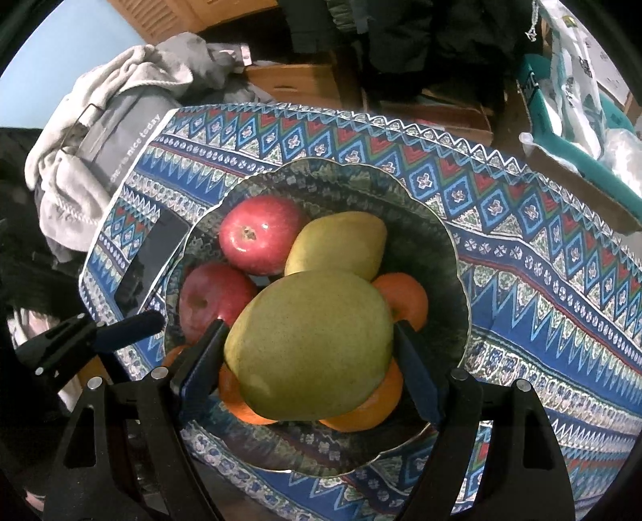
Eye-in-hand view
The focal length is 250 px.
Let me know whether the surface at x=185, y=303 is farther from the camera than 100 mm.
Yes.
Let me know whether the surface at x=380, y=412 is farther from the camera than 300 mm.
No.
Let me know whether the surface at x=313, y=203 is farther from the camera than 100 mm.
Yes.
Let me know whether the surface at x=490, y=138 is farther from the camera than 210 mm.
Yes.
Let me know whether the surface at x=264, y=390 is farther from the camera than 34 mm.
Yes.
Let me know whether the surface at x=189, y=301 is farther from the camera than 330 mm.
No.
